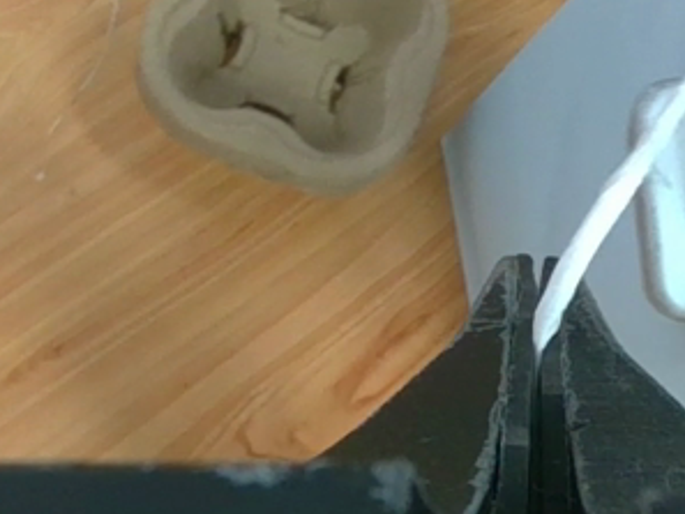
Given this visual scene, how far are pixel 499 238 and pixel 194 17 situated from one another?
136 mm

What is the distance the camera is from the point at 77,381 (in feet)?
1.31

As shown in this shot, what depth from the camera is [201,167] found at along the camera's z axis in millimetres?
421

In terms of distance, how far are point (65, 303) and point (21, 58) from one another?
98 millimetres

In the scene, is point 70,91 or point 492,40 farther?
point 492,40

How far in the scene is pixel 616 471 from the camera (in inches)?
2.85

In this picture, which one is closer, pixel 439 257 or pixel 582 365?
pixel 582 365

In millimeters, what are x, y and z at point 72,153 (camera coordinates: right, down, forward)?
(-102, -41, 413)

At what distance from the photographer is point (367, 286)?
426 millimetres

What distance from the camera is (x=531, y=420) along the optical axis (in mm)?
87

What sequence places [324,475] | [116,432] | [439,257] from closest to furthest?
[324,475]
[116,432]
[439,257]

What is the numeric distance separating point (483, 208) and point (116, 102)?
153 mm

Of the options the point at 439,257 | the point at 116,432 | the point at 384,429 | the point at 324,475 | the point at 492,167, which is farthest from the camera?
the point at 439,257

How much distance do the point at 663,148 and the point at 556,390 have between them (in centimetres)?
7.7

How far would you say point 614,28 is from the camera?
0.25m

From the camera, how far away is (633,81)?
23.8 cm

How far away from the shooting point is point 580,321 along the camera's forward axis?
0.11 m

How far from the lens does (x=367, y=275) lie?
0.43m

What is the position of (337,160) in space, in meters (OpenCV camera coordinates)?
(0.000, -0.035, 0.367)

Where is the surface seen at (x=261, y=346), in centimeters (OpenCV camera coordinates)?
(-2.9, 3.5, 41.4)

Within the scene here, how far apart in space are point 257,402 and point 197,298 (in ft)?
0.15

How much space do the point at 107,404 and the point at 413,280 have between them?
12.7 centimetres

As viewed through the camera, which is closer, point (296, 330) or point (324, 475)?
point (324, 475)
